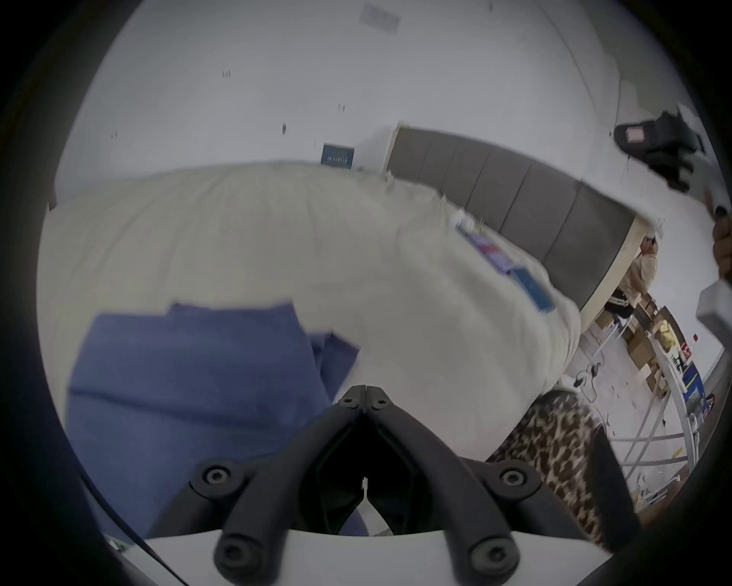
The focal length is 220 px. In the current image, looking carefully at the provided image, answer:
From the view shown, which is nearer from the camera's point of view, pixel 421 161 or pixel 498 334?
pixel 498 334

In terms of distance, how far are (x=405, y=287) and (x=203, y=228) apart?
0.331 meters

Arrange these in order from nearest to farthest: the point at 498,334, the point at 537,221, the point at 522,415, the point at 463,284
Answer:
the point at 522,415, the point at 498,334, the point at 463,284, the point at 537,221

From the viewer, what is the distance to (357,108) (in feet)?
2.823

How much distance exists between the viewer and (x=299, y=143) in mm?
887

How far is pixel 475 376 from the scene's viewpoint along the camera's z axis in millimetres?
212

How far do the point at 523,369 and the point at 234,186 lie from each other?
70.1 cm

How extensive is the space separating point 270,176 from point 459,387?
0.708 meters

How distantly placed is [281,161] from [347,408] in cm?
117.1

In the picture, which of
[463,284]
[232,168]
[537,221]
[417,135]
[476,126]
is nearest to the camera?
[463,284]

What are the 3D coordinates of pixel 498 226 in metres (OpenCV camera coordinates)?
(0.392, -0.200, 0.548)

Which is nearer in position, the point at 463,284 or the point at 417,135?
the point at 463,284

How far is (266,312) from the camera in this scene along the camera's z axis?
0.623 feet

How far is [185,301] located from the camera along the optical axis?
176mm

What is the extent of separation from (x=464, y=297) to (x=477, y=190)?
487 millimetres

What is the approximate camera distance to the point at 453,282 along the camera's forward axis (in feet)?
1.116

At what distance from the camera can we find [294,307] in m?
0.217

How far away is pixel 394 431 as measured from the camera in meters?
0.068

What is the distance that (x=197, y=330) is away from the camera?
0.151m

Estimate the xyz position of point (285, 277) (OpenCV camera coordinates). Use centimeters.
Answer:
(-9.6, -1.9, 24.5)

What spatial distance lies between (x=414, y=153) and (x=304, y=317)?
0.960 metres

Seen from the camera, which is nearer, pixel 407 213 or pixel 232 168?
pixel 407 213

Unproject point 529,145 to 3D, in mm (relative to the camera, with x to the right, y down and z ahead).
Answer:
(1500, -1362, 1298)
